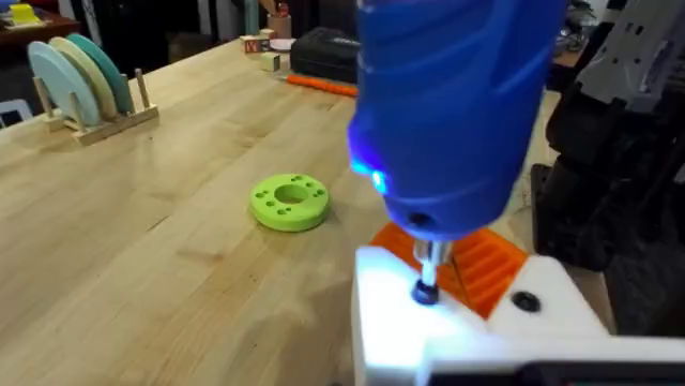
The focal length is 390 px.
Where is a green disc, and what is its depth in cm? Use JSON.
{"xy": [291, 197], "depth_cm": 45.6}
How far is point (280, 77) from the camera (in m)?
0.793
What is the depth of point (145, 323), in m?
0.314
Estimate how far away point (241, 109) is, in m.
0.653
